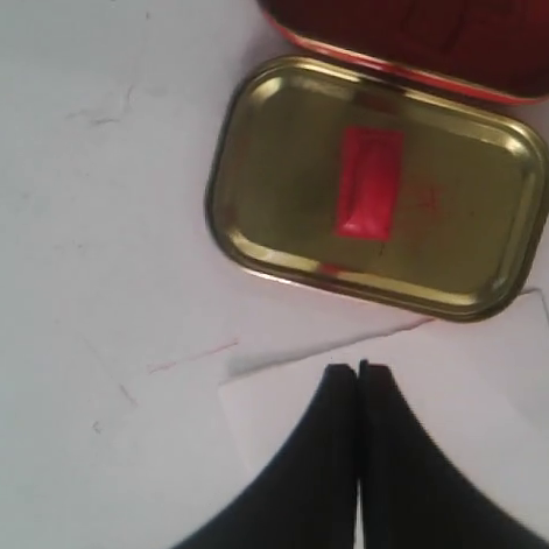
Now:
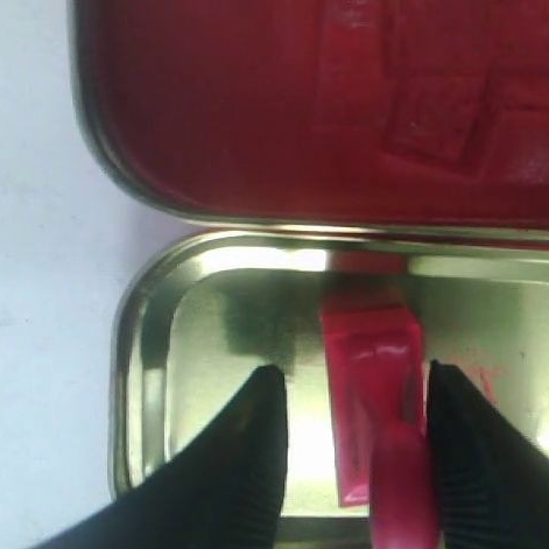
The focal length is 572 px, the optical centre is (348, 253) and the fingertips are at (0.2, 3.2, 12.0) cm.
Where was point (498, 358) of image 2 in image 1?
[443, 181]
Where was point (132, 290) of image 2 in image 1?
[242, 86]
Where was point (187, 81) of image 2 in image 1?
out of view
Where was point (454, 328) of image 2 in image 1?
[421, 156]
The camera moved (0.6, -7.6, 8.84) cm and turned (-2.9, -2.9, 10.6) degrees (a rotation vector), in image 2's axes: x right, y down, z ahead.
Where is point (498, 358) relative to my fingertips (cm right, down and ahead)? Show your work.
Match in image 1: (443, 181)
Lens distortion: small
With the camera's turn undone = (443, 181) rotated by (2.9, 2.9, -10.6) degrees = (456, 131)
Parallax in y = 131 − 358 = -227 px
Pixels from centre = 131 − 253 = -122 px
Depth = (focal length × move down − pixels from centre × move ahead) ÷ parallax = (572 × (-7.6) − (-122) × 8.84) ÷ (-227) = (-4347.2 − (-1078.48)) ÷ (-227) = -3268.72 ÷ (-227) = 14.4 cm
Right of the camera = (x − centre x) × depth ÷ focal length = (498 − 348) × 14.4 ÷ 572 = 3.8 cm
Down from the camera = (y − centre y) × depth ÷ focal length = (358 − 253) × 14.4 ÷ 572 = 2.6 cm
Offset = (right, down, depth) − fingertips = (3.8, 2.6, 14.4) − (0.2, 3.2, 12.0) = (3.6, -0.6, 2.4) cm
Between the fingers? no
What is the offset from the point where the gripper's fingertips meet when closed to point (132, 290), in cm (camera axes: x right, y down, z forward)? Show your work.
Match in image 1: (242, 86)
Lens distortion: small
With the camera's turn undone = (242, 86) rotated by (2.9, 2.9, -10.6) degrees = (239, 76)
Parallax in y = 76 − 290 = -214 px
Pixels from centre = 76 − 253 = -177 px
Depth = (focal length × move down − pixels from centre × move ahead) ÷ parallax = (572 × (-7.6) − (-177) × 8.84) ÷ (-214) = (-4347.2 − (-1564.68)) ÷ (-214) = -2782.52 ÷ (-214) = 13.0 cm
Right of the camera = (x − centre x) × depth ÷ focal length = (132 − 348) × 13.0 ÷ 572 = -4.9 cm
Down from the camera = (y − centre y) × depth ÷ focal length = (290 − 253) × 13.0 ÷ 572 = 0.8 cm
Offset = (right, down, depth) − fingertips = (-4.9, 0.8, 13.0) − (0.2, 3.2, 12.0) = (-5.1, -2.4, 1.0) cm
Between the fingers? no
